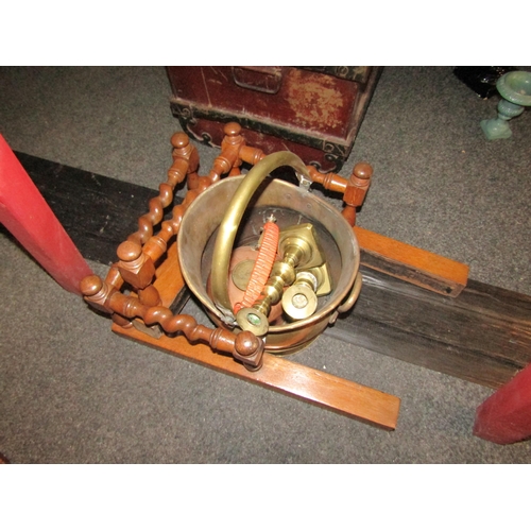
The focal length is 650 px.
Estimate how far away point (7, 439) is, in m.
1.194
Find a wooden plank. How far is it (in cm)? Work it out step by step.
Pixel: (287, 380)
Opposite edges: (113, 327), (397, 412)
Apparent span = √((397 - 113)² + (412 - 327)²) = 296 px
Physical span ≈ 52.5 cm
Distance from the camera = focal length × physical span / apparent span = 650 × 52.5 / 296 = 115.3 cm
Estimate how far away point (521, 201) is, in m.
1.480
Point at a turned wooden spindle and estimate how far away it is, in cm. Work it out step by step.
Pixel: (173, 322)
Opposite edges: (80, 286), (262, 354)
Apparent span = √((262 - 80)² + (354 - 286)²) = 194 px
Physical span ≈ 30.4 cm
Distance from the camera = focal length × physical span / apparent span = 650 × 30.4 / 194 = 101.9 cm
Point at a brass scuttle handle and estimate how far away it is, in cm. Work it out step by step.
Pixel: (236, 219)
Opposite edges: (215, 304), (280, 151)
Apparent span = √((280 - 215)² + (304 - 151)²) = 166 px
Physical span ≈ 22.1 cm
Distance from the camera = focal length × physical span / apparent span = 650 × 22.1 / 166 = 86.5 cm
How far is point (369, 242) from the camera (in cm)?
131.3
